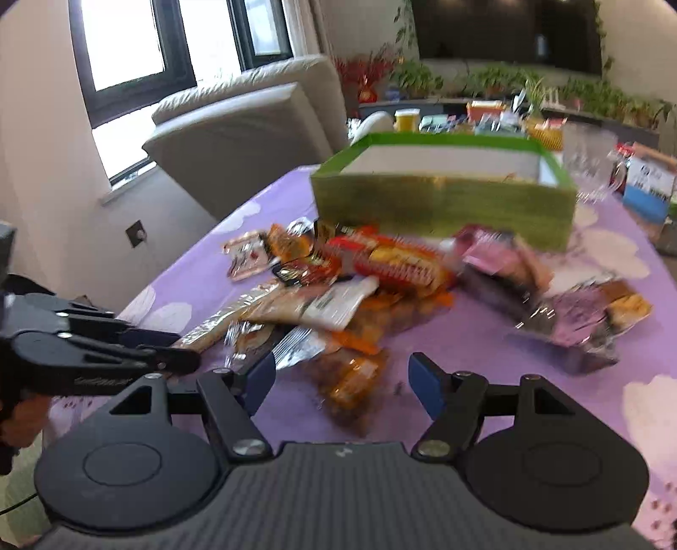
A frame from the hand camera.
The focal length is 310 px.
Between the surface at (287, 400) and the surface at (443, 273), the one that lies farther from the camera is the surface at (443, 273).
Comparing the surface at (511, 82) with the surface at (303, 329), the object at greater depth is the surface at (511, 82).
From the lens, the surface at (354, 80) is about 223.3 centimeters away.
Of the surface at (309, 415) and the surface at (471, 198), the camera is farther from the surface at (471, 198).
